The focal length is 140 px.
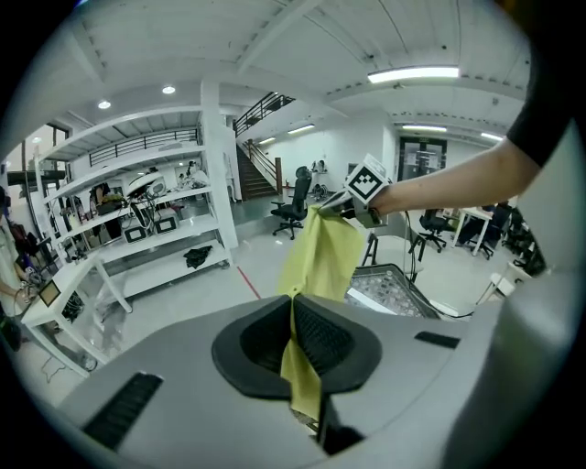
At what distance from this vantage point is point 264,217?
252.5cm

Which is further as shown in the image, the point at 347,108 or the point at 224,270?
the point at 347,108

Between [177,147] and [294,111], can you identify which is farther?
[294,111]

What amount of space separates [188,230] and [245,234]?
43.31 inches

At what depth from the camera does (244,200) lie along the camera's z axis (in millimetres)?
3898

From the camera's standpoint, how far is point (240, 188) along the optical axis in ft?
12.318

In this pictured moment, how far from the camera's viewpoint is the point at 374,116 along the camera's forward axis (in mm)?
2619

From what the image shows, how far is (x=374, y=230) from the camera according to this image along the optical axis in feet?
3.534

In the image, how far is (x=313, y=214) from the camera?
1.224ft

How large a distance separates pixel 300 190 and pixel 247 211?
1.426 meters

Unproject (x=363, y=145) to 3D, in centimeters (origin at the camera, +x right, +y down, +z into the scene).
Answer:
(196.4, -230.3, 314.3)

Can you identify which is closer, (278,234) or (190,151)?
(190,151)

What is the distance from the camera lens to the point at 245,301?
47.90 inches

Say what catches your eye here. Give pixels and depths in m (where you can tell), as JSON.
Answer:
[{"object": "cloth", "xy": [320, 256]}, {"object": "table", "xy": [394, 289], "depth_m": 0.504}]

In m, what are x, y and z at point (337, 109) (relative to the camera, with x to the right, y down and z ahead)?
(1.140, -2.943, 2.626)

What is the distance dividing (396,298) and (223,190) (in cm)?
205.0

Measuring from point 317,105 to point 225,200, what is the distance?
2859mm

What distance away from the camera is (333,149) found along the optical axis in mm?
3800
